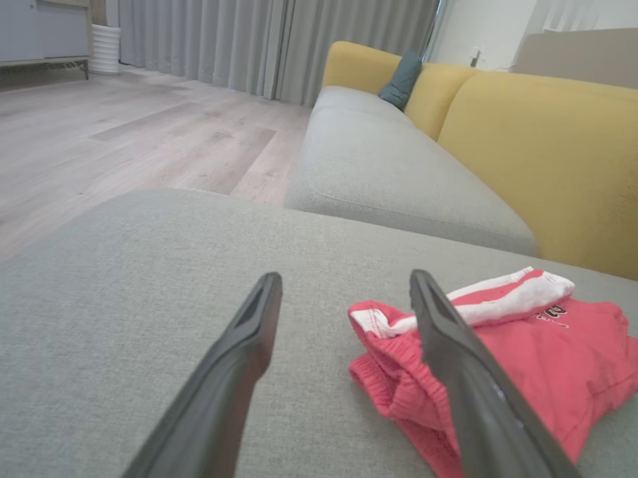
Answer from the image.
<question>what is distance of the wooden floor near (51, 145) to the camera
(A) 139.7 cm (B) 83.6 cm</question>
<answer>(A)</answer>
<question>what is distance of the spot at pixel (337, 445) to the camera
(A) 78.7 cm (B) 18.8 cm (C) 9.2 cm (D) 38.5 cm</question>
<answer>(B)</answer>
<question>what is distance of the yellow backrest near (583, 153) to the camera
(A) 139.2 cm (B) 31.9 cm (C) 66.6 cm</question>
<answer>(C)</answer>
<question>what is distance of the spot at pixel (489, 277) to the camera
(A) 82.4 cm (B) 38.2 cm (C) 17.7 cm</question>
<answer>(B)</answer>
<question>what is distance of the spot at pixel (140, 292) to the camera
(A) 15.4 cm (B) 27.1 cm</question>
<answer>(B)</answer>
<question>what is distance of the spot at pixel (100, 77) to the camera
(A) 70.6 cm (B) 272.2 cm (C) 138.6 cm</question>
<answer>(B)</answer>
